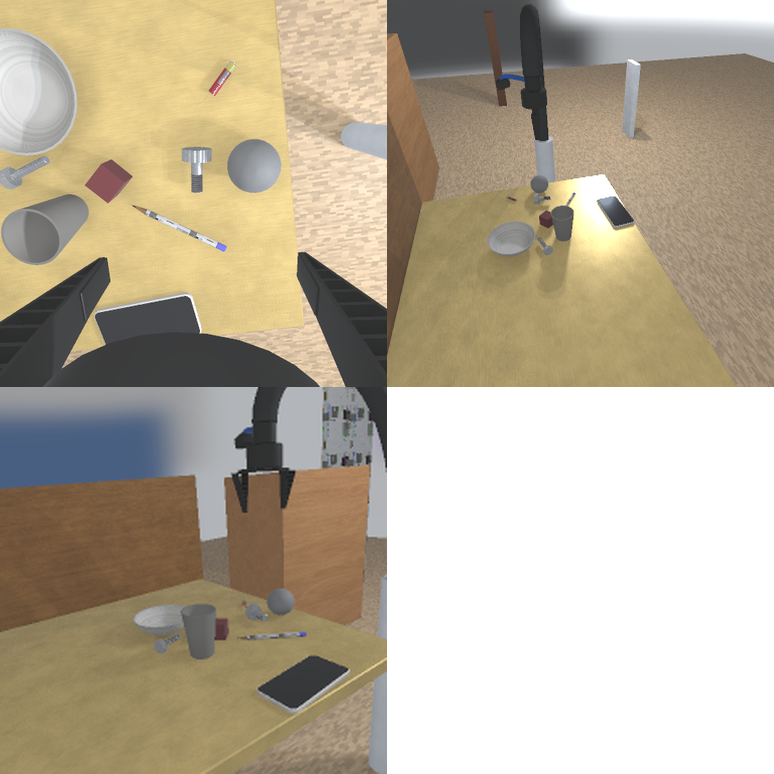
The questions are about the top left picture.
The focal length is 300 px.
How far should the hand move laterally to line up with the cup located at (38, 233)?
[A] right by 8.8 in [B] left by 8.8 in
B

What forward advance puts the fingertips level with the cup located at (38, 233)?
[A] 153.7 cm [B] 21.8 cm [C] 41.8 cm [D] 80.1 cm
B

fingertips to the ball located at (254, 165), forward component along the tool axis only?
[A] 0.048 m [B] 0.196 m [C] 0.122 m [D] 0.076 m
B

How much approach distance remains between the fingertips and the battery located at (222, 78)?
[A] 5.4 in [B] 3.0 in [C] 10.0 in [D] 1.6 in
C

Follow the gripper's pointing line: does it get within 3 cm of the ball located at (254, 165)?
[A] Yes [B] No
B

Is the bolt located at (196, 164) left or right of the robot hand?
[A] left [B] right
A

